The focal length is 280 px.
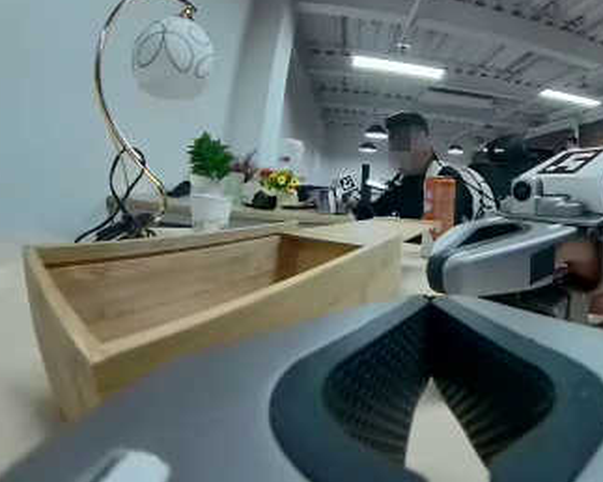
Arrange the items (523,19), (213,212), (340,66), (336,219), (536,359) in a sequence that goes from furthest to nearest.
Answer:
(340,66) → (523,19) → (336,219) → (213,212) → (536,359)

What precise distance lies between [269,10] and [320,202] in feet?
7.141

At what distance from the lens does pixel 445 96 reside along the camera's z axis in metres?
3.685

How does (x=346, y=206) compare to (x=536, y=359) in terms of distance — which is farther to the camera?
(x=346, y=206)

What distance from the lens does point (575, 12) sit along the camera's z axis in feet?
4.240

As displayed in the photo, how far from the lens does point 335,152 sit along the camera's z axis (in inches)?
190.89

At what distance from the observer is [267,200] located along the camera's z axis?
1.166 metres

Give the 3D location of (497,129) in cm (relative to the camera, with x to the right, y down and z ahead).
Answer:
(348.2, -195.7, 398.0)

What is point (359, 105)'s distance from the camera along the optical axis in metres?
4.349

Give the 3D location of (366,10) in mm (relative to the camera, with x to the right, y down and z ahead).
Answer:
(450, -2199, 2120)

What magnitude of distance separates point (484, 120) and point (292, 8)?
3608 millimetres

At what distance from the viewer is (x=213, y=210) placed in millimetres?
518

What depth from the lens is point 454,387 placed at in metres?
0.095

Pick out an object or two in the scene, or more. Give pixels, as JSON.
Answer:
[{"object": "empty box", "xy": [195, 292]}]

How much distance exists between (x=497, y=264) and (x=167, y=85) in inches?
19.19

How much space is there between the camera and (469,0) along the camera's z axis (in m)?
1.863

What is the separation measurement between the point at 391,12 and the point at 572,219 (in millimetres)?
2975

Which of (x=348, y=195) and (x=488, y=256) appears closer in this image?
(x=488, y=256)
